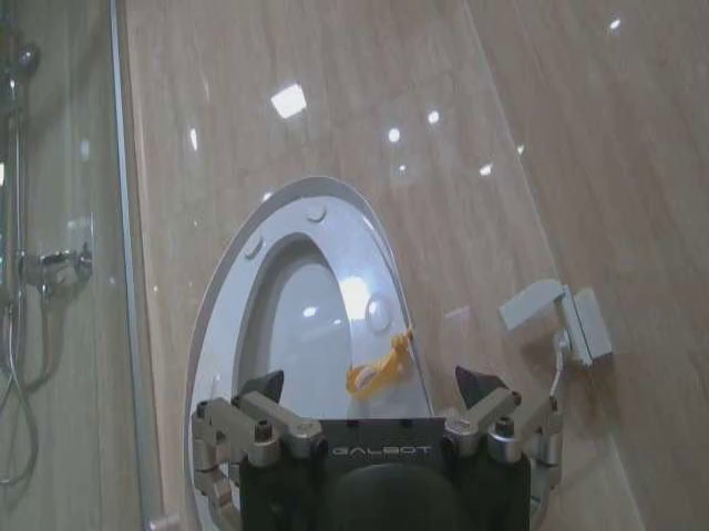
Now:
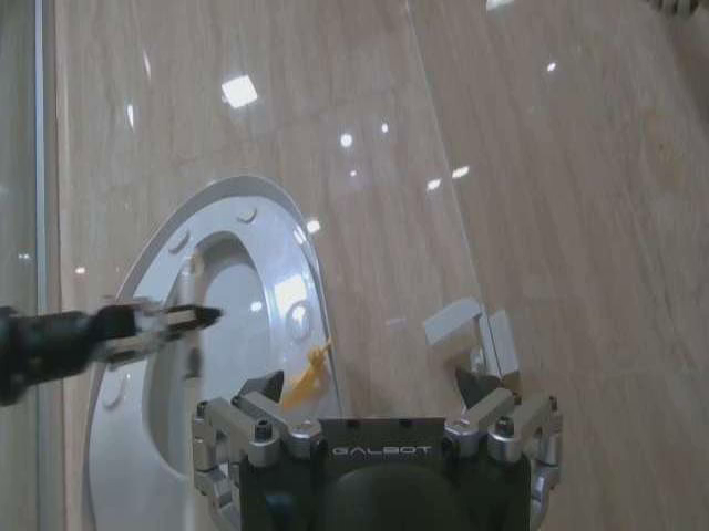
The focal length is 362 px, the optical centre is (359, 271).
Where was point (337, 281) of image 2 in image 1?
[403, 274]
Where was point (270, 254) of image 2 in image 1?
[344, 250]
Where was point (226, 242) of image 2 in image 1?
[299, 243]
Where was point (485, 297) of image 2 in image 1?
[566, 276]
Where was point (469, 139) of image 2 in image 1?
[540, 110]
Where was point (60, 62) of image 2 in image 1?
[135, 98]
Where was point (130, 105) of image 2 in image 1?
[193, 129]
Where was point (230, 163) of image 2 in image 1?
[291, 169]
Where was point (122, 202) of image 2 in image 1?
[194, 219]
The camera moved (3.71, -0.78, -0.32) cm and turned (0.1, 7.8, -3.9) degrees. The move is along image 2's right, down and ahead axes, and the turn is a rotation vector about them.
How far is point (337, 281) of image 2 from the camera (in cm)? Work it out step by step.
Match in image 1: (403, 274)
Lens distortion: small
Without the rotation = (403, 274) rotated by (-0.1, -7.8, 3.9) degrees = (353, 276)
Shift in x = 353 - 337 = 16 px
Pixels from centre = 353 - 359 = -6 px
Depth = (focal length * move right - pixels from centre * move ahead) / shift = (362 * 3.71 - (-6) * (-0.32)) / 16 = (1343.02 - 1.92) / 16 = 1341.1 / 16 = 83.8 cm
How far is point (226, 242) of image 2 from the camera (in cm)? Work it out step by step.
Match in image 1: (299, 243)
Lens distortion: small, but non-square pixels can throw off triangulation
Depth by eye: about 59.1 cm
